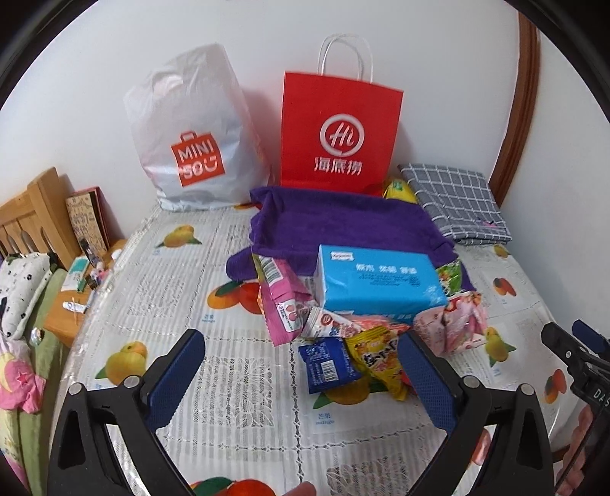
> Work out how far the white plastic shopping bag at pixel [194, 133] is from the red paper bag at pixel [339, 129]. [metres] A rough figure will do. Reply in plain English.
Just about 0.26 m.
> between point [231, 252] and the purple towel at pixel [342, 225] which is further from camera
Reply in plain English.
It's the purple towel at pixel [342, 225].
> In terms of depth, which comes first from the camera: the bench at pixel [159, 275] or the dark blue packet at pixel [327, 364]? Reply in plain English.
The dark blue packet, it seems.
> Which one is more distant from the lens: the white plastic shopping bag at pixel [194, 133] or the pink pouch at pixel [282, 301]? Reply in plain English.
It would be the white plastic shopping bag.
